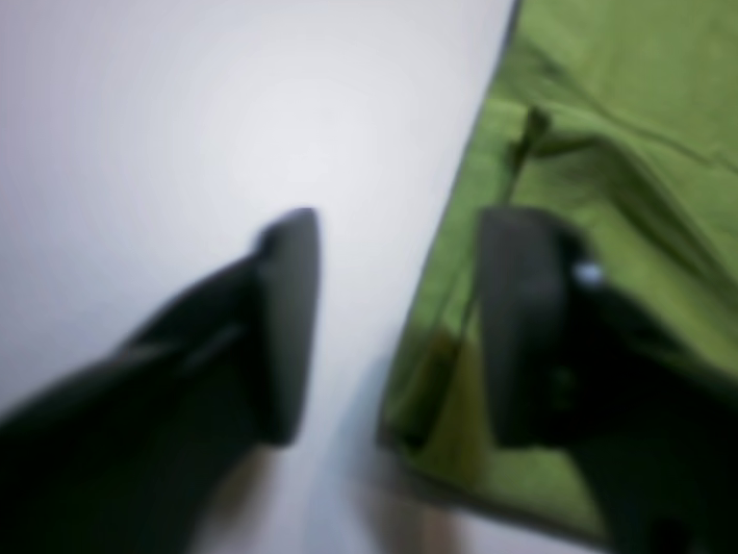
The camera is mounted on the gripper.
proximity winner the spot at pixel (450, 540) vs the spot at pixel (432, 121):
The spot at pixel (450, 540).
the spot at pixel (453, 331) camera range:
154 mm.
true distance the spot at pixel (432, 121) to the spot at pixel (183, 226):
81 mm.
